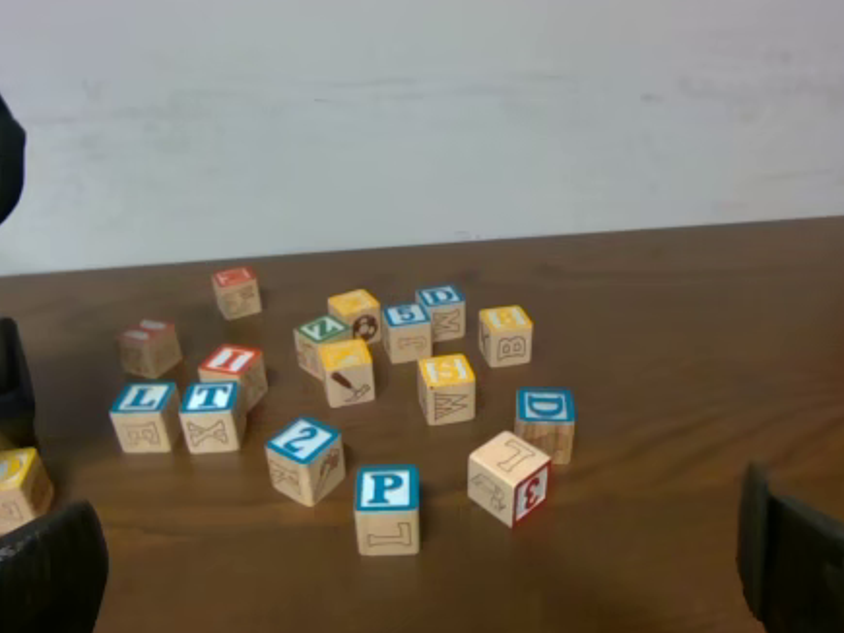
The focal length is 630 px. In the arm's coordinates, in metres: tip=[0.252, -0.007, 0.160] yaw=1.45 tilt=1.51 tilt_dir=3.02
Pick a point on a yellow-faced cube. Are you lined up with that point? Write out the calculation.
Yellow-faced cube: at (6, 486)
Going straight down, the gripper lands: below the picture
Gap right in the picture: about -0.213 m
Gap up in the picture: about 0.168 m
Picture right, in the arm's axes = (cos(yaw), sin(yaw)) = (cos(1.45), sin(1.45)) = (0.121, 0.993)
Picture up, in the arm's axes = (-sin(yaw), cos(yaw)) = (-0.993, 0.121)
Move = gap right * picture right + gap up * picture up = -0.213 * (0.121, 0.993) + 0.168 * (-0.993, 0.121) = (-0.193, -0.191) m
New position = tip + move = (0.252, -0.007) + (-0.193, -0.191) = (0.059, -0.198) m
Distance to move = sqrt((-0.193)^2 + (-0.191)^2) = 0.272 m
Lined up (within 0.02 m)? 0.272 >= 0.02, so no
